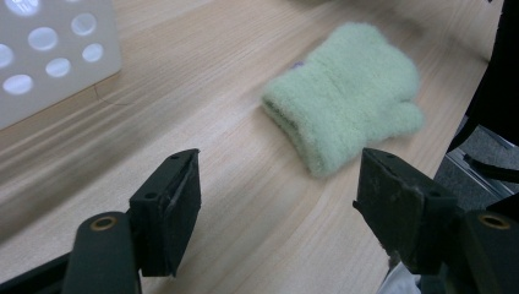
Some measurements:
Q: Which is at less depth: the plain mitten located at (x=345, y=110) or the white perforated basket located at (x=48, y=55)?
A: white perforated basket
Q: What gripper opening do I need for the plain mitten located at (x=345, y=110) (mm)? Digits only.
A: 66
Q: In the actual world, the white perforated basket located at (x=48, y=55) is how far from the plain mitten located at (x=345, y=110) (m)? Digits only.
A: 0.137
